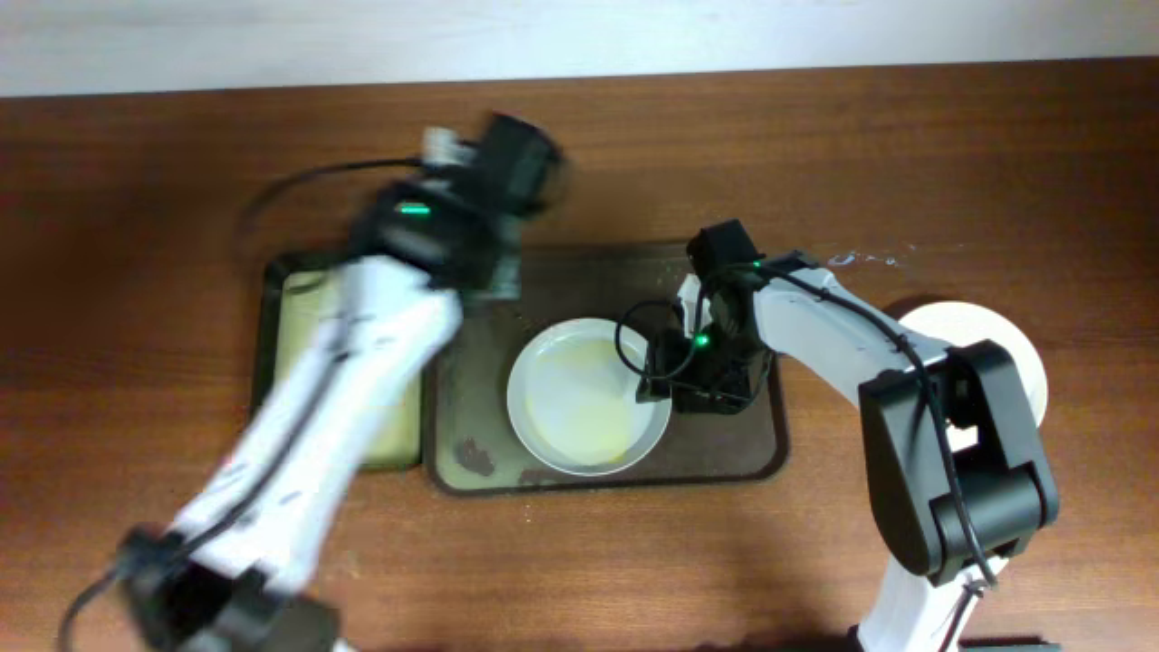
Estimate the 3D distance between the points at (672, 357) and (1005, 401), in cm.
37.4
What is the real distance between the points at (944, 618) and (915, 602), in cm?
2.6
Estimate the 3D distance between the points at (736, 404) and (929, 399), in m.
0.348
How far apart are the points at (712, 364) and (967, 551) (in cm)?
34.1
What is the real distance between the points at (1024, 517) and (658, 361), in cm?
40.7
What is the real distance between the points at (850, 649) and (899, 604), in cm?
14.0
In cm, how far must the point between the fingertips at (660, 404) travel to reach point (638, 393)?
3.3
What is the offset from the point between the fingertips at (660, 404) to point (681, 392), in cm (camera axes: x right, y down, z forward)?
1.4, -2.1, -8.0
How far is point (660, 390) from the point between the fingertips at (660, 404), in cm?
8.8
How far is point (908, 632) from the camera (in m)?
0.605
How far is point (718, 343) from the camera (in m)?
0.805
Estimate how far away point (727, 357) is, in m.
0.789
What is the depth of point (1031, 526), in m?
0.499
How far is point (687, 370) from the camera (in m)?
0.831
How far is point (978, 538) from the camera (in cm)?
49.1
